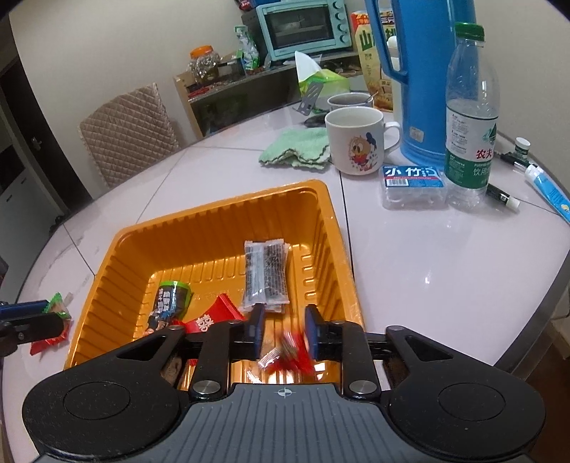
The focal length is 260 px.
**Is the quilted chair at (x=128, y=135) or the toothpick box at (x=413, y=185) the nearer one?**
the toothpick box

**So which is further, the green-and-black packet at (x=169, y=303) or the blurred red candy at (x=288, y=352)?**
the green-and-black packet

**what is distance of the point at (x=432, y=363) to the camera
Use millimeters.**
approx. 60 millimetres

